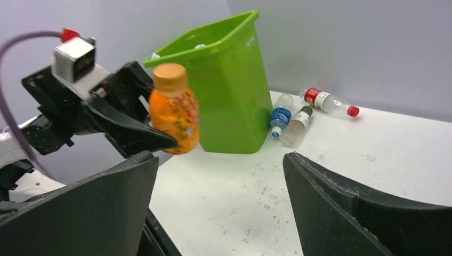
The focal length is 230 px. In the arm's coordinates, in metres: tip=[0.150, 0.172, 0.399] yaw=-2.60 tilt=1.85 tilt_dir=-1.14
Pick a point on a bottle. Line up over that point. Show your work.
Bottle: pixel (173, 102)
Going straight down, the gripper lands: below the picture
Gap right in the picture: about -0.064 m
Gap up in the picture: about 0.136 m
Picture right, in the arm's axes = (cos(yaw), sin(yaw)) = (cos(-2.60), sin(-2.60)) = (-0.857, -0.516)
Picture up, in the arm's axes = (-sin(yaw), cos(yaw)) = (0.516, -0.857)
Move = gap right * picture right + gap up * picture up = -0.064 * (-0.857, -0.516) + 0.136 * (0.516, -0.857) = (0.125, -0.084) m
New position = tip + move = (0.150, 0.172) + (0.125, -0.084) = (0.275, 0.088) m
Distance to move = sqrt(0.125^2 + (-0.084)^2) = 0.151 m
Lined up to begin with (within 0.02 m)? 0.151 >= 0.02, so no
